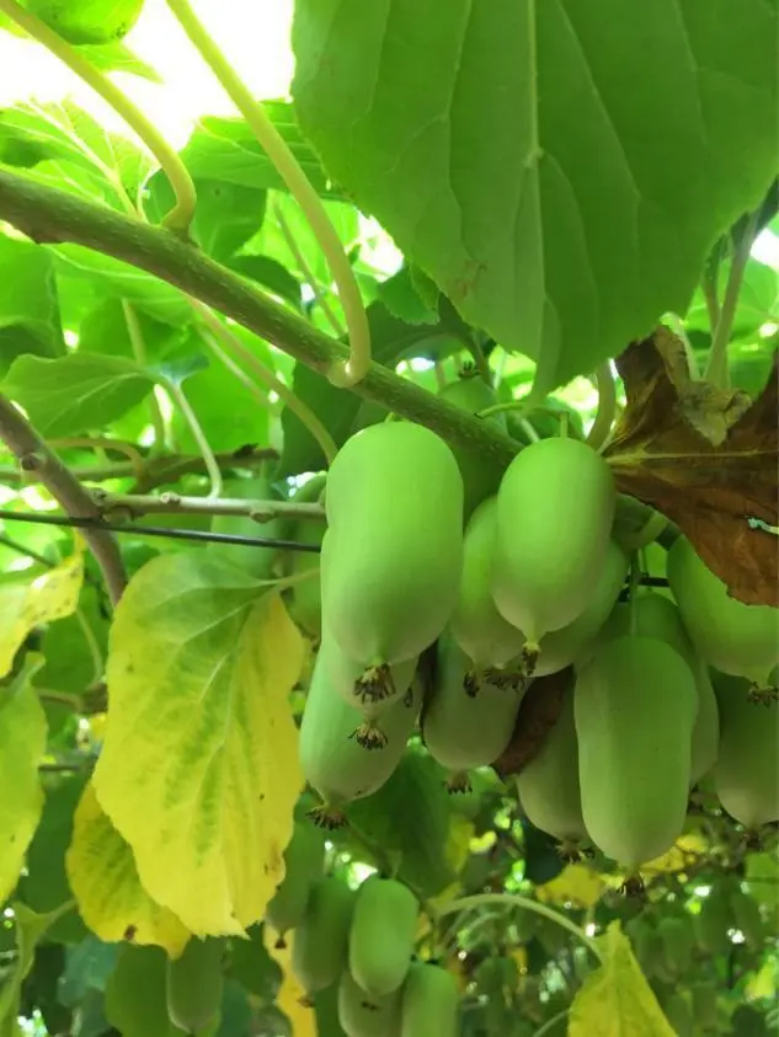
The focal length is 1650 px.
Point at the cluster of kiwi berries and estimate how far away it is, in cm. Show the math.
Location: (515, 621)
Edge pixels: (297, 500), (777, 780)
Size in pixels = √((777 - 297)² + (780 - 500)²) = 556 px
Real size ≈ 10.2 cm
Distance from the camera = focal length × real size / size in pixels = 1650 × 10.2 / 556 = 30.3 cm
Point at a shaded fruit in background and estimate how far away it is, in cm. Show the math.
Location: (340, 746)
Edge pixels: (327, 637), (335, 817)
Size in pixels = √((335 - 327)² + (817 - 637)²) = 180 px
Real size ≈ 3.5 cm
Distance from the camera = focal length × real size / size in pixels = 1650 × 3.5 / 180 = 32.1 cm
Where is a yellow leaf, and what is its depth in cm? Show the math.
Location: (202, 738)
Edge pixels: (195, 557), (213, 934)
Size in pixels = √((213 - 195)² + (934 - 557)²) = 377 px
Real size ≈ 8.4 cm
Distance from the camera = focal length × real size / size in pixels = 1650 × 8.4 / 377 = 36.8 cm
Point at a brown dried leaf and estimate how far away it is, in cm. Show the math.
Location: (703, 464)
Edge pixels: (639, 343), (777, 604)
Size in pixels = √((777 - 639)² + (604 - 343)²) = 295 px
Real size ≈ 5.4 cm
Distance from the camera = focal length × real size / size in pixels = 1650 × 5.4 / 295 = 30.2 cm
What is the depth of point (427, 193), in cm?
26.1
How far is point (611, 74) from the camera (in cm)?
25.3
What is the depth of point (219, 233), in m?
0.44
